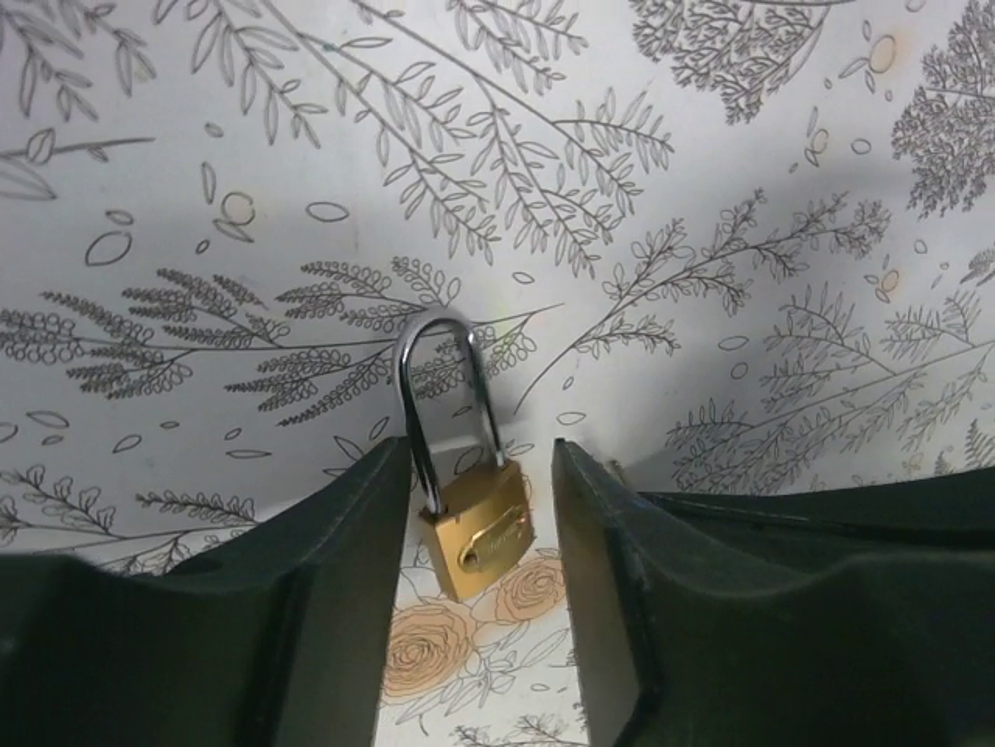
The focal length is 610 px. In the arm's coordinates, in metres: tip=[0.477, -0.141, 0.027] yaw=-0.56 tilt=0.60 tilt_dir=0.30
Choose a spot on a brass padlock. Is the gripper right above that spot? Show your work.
Brass padlock: at (478, 533)
Spot straight below the gripper: (465, 435)
Error right in the image ≈ -0.001 m
Error up in the image ≈ -0.022 m
Image right, in the arm's axes = (cos(yaw), sin(yaw)) = (cos(-0.56), sin(-0.56)) = (0.847, -0.531)
Image up, in the arm's axes = (-sin(yaw), cos(yaw)) = (0.531, 0.847)
Move = error right * image right + error up * image up = -0.001 * (0.847, -0.531) + (-0.022) * (0.531, 0.847) = (-0.013, -0.018) m
New position = tip + move = (0.477, -0.141) + (-0.013, -0.018) = (0.464, -0.159) m
Length of the move = sqrt((-0.013)^2 + (-0.018)^2) = 0.022 m
Lined up (within 0.02 m)? 0.022 >= 0.02, so no
